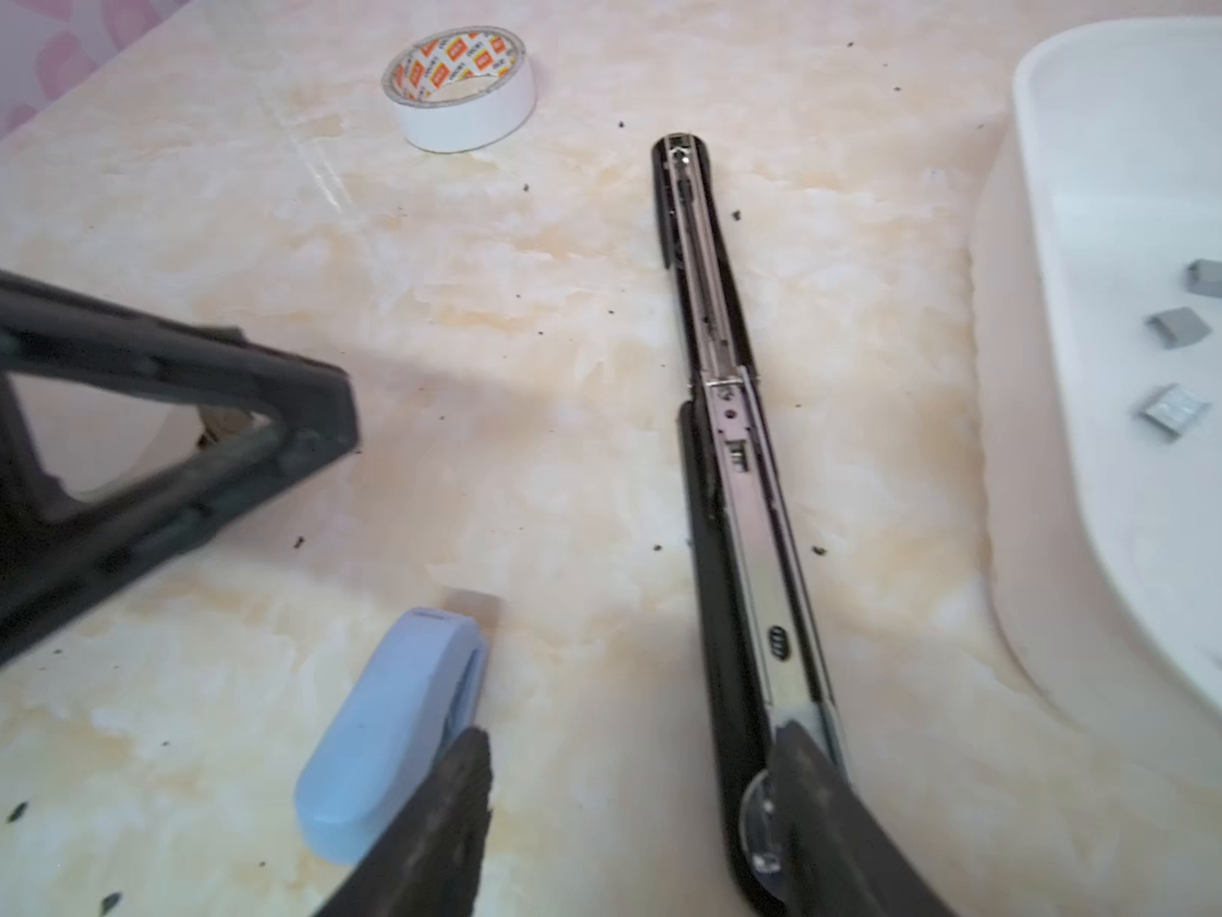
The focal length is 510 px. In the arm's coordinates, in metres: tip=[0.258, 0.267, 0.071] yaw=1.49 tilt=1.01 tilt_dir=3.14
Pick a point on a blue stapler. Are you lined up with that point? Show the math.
Blue stapler: at (410, 704)
Where the gripper would land if lowered vertically: (648, 765)
Gap right in the picture ~ -0.060 m
Gap up in the picture ~ 0.013 m
Picture right, in the arm's axes = (cos(yaw), sin(yaw)) = (cos(1.49), sin(1.49)) = (0.081, 0.997)
Picture up, in the arm's axes = (-sin(yaw), cos(yaw)) = (-0.997, 0.081)
Move = gap right * picture right + gap up * picture up = -0.060 * (0.081, 0.997) + 0.013 * (-0.997, 0.081) = (-0.018, -0.059) m
New position = tip + move = (0.258, 0.267) + (-0.018, -0.059) = (0.240, 0.208) m
Length of the move = sqrt((-0.018)**2 + (-0.059)**2) = 0.062 m
Lined up (within 0.02 m)? 0.062 >= 0.02, so no
